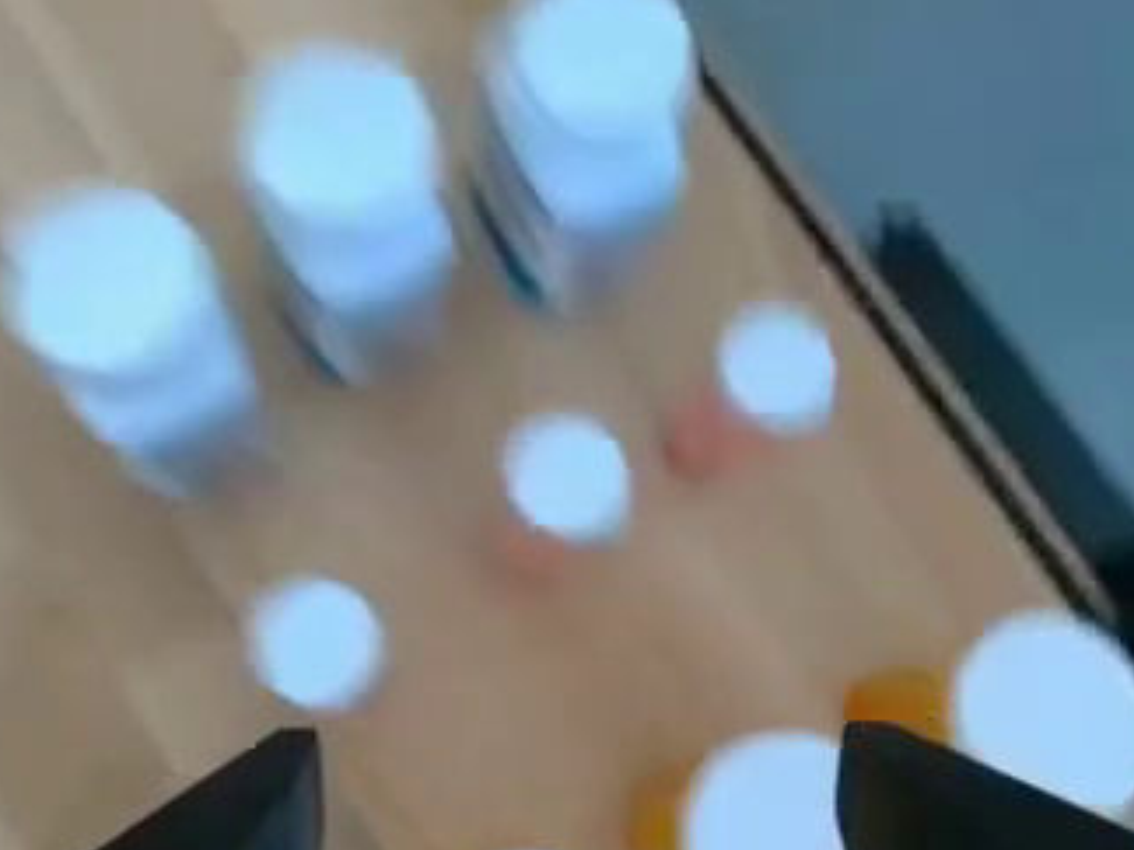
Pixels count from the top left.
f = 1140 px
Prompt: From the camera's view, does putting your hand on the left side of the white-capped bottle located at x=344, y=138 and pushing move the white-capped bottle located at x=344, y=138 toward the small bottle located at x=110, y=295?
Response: No.

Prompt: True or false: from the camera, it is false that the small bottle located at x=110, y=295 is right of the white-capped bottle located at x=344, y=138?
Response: True.

